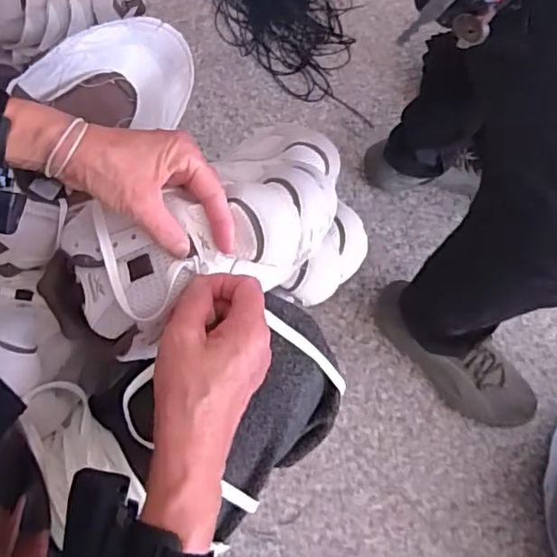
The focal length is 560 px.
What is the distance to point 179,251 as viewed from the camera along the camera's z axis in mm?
402

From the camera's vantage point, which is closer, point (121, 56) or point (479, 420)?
point (121, 56)

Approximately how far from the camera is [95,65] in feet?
1.58

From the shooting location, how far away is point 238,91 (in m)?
1.04

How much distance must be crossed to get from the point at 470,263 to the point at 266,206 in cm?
34.1

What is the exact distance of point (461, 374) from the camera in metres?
0.94

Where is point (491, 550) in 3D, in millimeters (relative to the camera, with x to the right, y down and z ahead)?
(282, 353, 949)

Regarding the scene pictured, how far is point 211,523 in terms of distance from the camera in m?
0.34

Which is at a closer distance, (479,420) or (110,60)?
(110,60)

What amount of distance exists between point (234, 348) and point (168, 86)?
28.3 centimetres

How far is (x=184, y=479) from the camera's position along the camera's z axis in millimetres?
326

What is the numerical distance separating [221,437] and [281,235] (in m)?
0.14

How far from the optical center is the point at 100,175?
34.9cm

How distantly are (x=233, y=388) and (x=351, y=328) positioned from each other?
63.4cm

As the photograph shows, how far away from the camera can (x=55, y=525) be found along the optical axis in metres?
0.41

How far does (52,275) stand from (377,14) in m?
0.99

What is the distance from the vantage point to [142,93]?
50.3 cm

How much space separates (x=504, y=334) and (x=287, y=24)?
0.70 meters

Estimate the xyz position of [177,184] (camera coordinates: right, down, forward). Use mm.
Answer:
(-78, -74, 412)

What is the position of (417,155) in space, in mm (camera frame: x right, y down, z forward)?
(217, -209, 917)
